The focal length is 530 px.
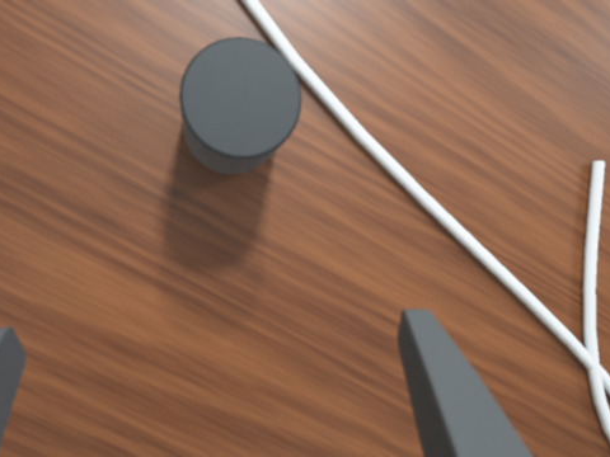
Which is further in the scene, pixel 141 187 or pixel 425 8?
pixel 425 8

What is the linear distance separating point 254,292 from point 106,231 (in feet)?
0.19

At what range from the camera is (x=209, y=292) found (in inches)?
7.56

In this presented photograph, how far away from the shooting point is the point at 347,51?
0.20m

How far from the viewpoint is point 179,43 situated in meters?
0.19

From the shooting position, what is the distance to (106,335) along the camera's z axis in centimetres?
18.5

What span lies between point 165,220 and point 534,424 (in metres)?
0.17

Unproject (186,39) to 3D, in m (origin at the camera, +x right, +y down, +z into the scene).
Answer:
(-0.043, -0.069, 0.190)

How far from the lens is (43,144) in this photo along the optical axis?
0.18 m

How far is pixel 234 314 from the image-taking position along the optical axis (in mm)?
194

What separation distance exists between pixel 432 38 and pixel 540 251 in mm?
96

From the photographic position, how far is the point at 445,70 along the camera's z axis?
0.21 metres

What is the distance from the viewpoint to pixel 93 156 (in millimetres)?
183

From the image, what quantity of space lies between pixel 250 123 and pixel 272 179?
0.159 ft

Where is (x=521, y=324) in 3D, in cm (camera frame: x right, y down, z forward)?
(8.8, 3.9, 21.8)
